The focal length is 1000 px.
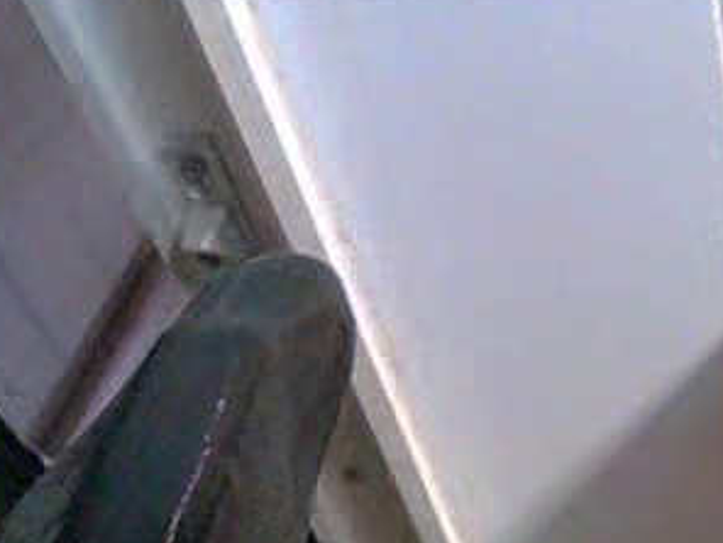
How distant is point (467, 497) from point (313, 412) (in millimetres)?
301

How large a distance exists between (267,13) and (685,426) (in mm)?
203

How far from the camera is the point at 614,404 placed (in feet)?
1.108

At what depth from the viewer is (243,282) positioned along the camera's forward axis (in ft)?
0.304

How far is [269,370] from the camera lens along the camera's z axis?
0.257ft

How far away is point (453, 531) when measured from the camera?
0.395m

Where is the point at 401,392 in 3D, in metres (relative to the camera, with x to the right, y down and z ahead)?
(0.014, 0.041, 0.342)

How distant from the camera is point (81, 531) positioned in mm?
65

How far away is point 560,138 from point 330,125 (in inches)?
2.49

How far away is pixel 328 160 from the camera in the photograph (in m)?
0.280

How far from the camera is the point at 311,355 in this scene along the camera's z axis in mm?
90

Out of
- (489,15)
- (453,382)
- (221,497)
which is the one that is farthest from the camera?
(453,382)

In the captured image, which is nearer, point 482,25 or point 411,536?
point 482,25

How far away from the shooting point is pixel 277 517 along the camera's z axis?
3.12 inches

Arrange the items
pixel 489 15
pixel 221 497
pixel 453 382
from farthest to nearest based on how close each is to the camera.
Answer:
pixel 453 382
pixel 489 15
pixel 221 497

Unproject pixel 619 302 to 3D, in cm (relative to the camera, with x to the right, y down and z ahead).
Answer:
(8.1, 1.0, 30.6)

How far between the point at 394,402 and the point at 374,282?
5.4 centimetres

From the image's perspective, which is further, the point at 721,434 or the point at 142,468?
the point at 721,434

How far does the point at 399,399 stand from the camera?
344 millimetres

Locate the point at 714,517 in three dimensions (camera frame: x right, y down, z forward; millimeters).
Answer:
(135, 94, 372)

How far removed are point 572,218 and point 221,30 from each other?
113 millimetres

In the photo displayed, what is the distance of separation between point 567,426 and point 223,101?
0.554 ft

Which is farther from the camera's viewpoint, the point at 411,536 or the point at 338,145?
the point at 411,536
